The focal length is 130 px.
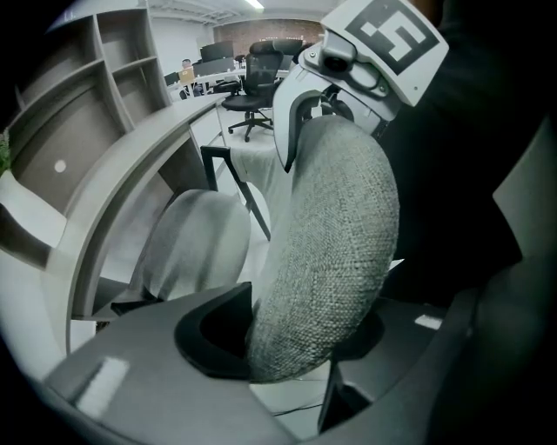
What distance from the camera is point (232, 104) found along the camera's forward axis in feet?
3.765

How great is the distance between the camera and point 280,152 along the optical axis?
0.139 meters

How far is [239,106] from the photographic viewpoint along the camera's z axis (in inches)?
44.59

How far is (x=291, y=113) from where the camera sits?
108mm

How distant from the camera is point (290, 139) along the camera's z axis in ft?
0.415

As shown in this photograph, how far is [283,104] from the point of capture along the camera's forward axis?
0.104m

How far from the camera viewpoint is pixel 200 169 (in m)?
0.526

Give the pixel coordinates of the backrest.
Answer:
[331,253]
